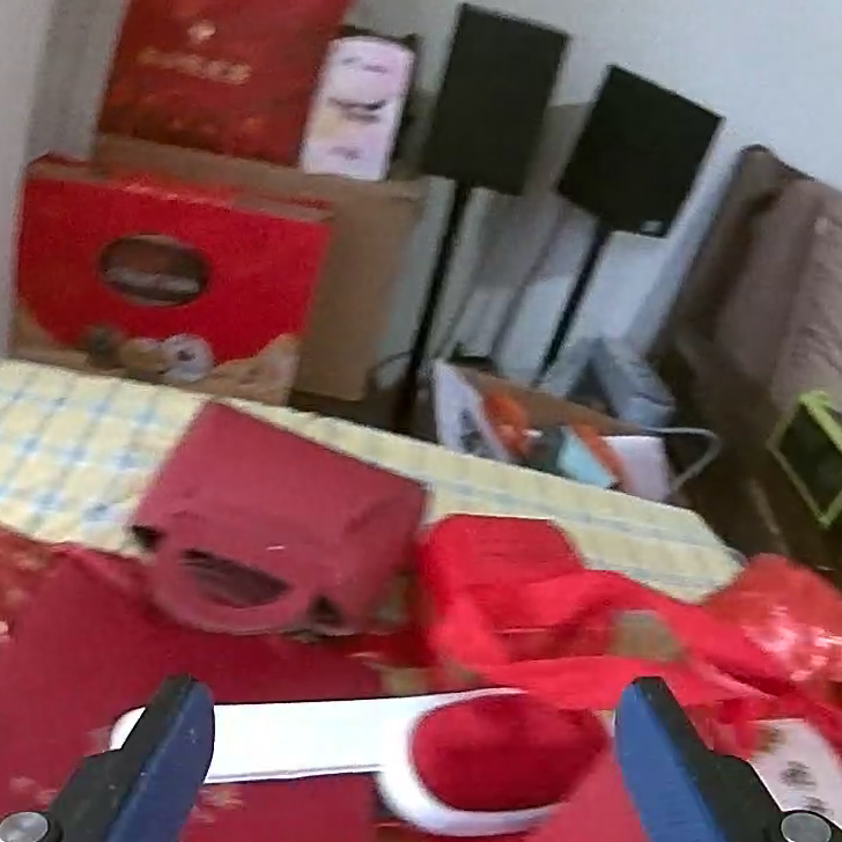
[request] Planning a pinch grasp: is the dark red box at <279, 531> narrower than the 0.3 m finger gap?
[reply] yes
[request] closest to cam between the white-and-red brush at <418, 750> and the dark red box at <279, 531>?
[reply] the white-and-red brush
